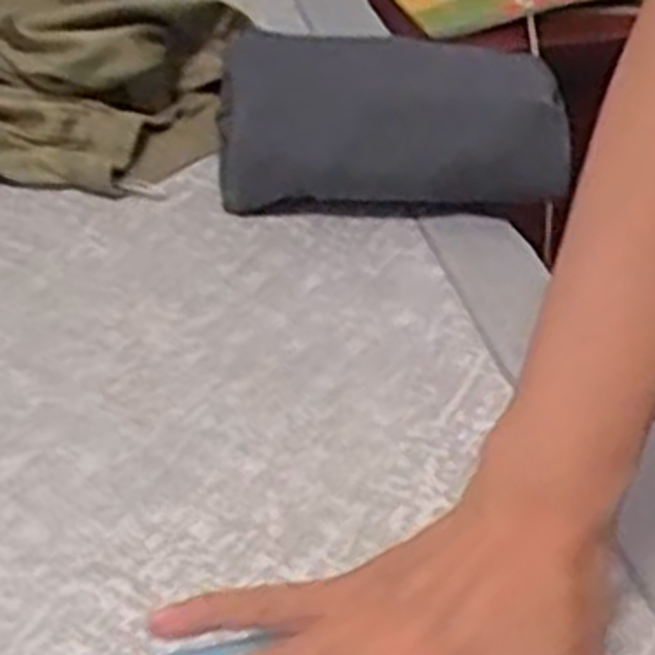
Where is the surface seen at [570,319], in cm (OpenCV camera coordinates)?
(8.3, -0.3, 41.3)

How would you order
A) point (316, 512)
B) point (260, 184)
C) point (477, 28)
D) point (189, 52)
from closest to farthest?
point (316, 512) → point (260, 184) → point (189, 52) → point (477, 28)

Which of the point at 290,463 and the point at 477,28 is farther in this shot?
the point at 477,28

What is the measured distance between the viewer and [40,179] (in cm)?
76.8

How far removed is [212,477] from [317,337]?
12.1 cm

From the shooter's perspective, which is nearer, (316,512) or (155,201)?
(316,512)

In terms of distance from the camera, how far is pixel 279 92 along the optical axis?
0.730m

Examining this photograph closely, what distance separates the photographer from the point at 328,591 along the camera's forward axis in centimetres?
43.1

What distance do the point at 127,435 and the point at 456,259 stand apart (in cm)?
23.1

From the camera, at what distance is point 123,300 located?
0.664 m

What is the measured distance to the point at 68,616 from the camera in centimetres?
48.8

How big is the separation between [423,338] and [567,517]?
24.8 centimetres

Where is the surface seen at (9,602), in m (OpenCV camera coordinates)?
(-0.129, 0.111, 0.493)

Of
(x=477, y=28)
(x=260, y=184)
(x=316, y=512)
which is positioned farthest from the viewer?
(x=477, y=28)

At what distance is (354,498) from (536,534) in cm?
14.7

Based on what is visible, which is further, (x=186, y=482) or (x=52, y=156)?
(x=52, y=156)

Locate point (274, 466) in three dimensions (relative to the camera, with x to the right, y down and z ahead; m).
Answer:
(-0.024, 0.064, 0.560)

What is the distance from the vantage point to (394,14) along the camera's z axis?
966 millimetres

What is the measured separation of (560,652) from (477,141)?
407 mm

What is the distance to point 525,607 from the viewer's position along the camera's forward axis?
39.7cm

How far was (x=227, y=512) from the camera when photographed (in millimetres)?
533

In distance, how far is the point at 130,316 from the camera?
0.653 meters

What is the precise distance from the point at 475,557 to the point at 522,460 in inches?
1.47
